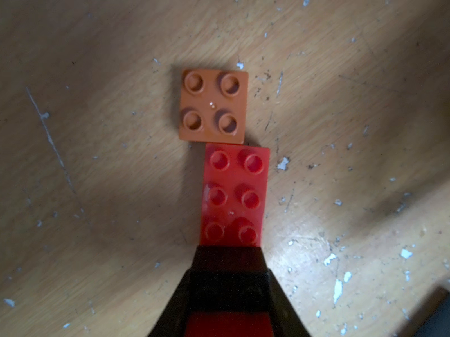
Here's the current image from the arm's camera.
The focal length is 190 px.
From this photo, how wide is the orange-brown brick at [213, 90], in meters?

0.029 m

